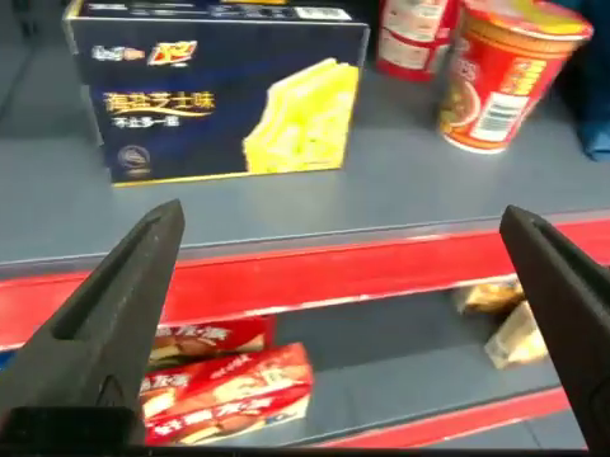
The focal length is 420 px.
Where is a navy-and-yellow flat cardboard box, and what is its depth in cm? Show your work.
Position in the image: (216, 108)
Edge pixels: (88, 93), (359, 93)
Apparent size = 359 - 88 = 271 px
True size ≈ 16.9 cm
Depth = focal length · true size / apparent size = 420 · 16.9 / 271 = 26.2 cm
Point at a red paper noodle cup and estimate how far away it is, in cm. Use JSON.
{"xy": [502, 83], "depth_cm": 32.0}
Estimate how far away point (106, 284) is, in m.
0.090
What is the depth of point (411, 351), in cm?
68.0
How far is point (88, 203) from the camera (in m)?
0.263
